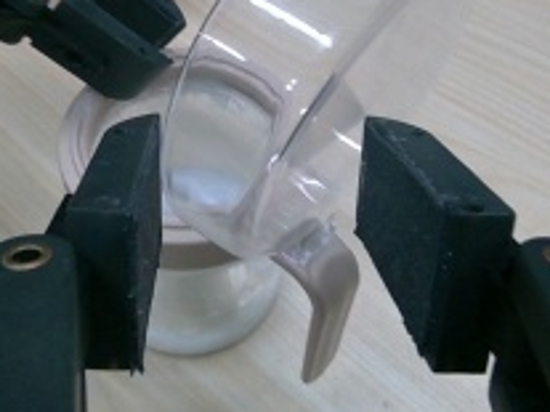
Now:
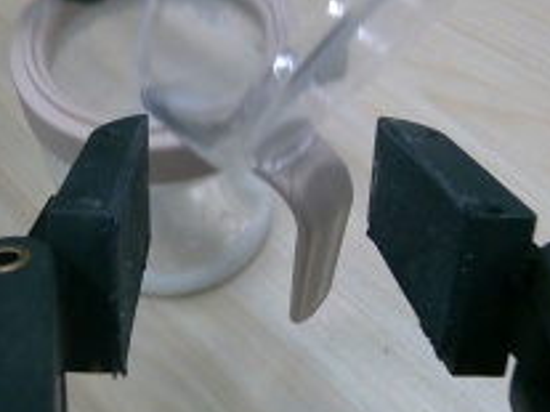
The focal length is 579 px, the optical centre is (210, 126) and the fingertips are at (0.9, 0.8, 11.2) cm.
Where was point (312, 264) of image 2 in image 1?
[324, 335]
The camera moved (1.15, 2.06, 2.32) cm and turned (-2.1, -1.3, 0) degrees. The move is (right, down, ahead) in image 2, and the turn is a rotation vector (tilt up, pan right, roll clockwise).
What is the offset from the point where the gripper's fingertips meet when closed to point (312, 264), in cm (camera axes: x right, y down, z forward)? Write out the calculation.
In image 1: (324, 335)
Lens distortion: small
Without the rotation = (324, 335) rotated by (2.1, 1.3, 0) degrees = (336, 312)
Disparity in y = 312 - 264 = 48 px
Pixels from centre = 312 - 126 = 186 px
Depth = (focal length * move down - pixels from centre * move ahead) / disparity = (579 * 2.06 - 186 * 2.32) / 48 = (1192.74 - 431.52) / 48 = 761.22 / 48 = 15.9 cm
Right of the camera = (x - centre x) * depth / focal length = (312 - 210) * 15.9 / 579 = 2.8 cm
Down from the camera = (y - centre y) * depth / focal length = (264 - 126) * 15.9 / 579 = 3.8 cm
Offset = (right, down, depth) - fingertips = (2.8, 3.8, 15.9) - (0.9, 0.8, 11.2) = (1.9, 3.0, 4.7) cm
If I closed now, would that point be between the fingertips? no
